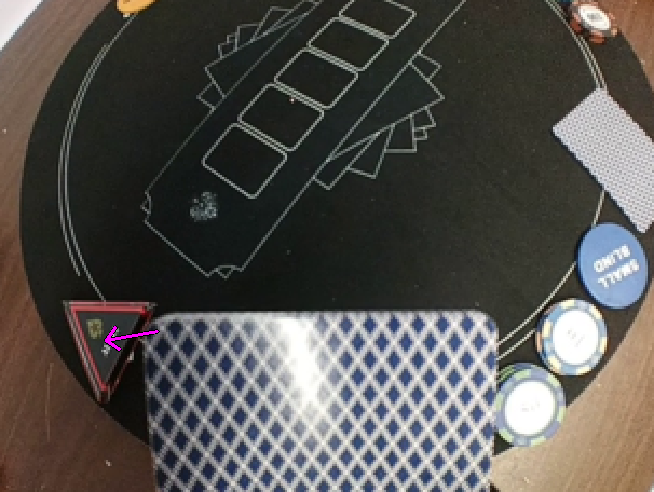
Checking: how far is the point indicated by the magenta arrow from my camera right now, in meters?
0.216 metres
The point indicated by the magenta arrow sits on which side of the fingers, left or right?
Left
